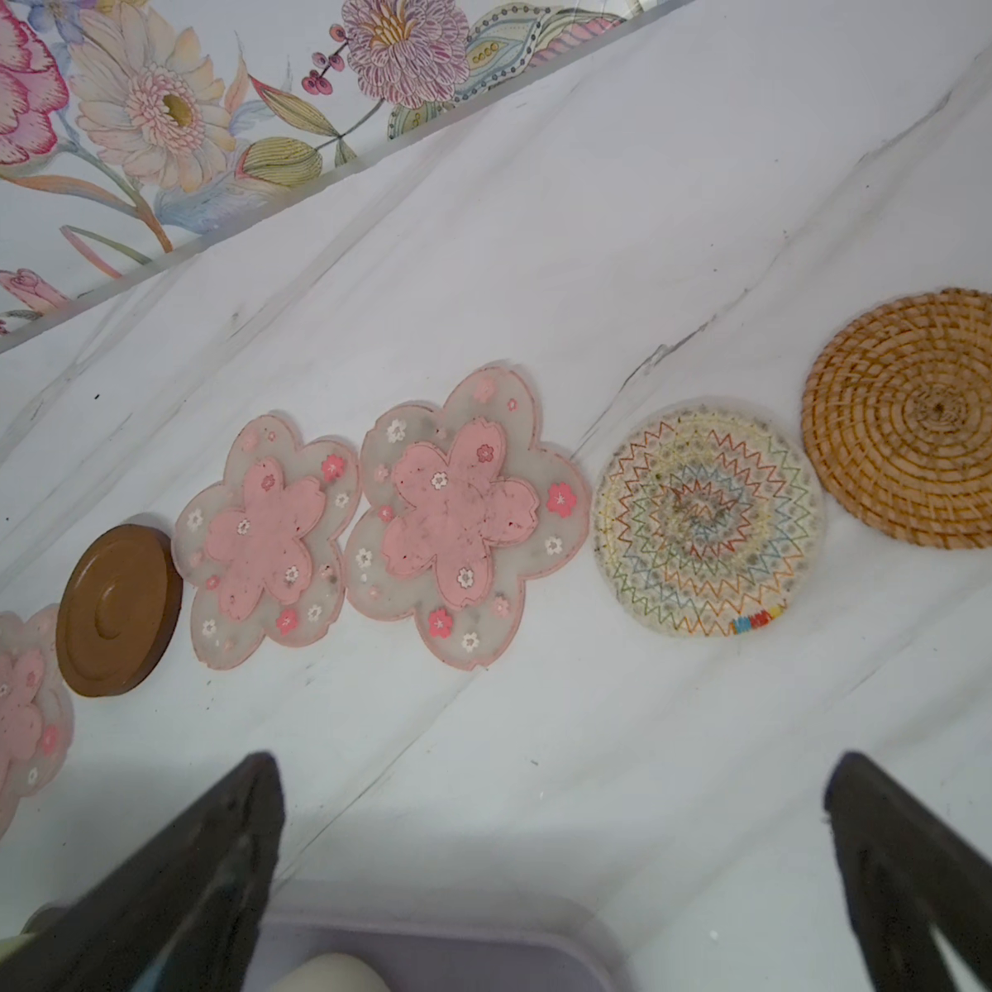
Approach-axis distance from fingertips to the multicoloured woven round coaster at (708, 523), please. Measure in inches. 6 inches.
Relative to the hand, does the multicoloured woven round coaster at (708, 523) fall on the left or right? Right.
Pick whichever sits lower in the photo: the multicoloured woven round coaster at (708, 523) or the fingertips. The fingertips.
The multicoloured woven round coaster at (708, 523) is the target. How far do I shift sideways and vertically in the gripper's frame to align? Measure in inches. 3 inches right / 2 inches down.
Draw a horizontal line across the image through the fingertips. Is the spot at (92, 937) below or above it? Below.
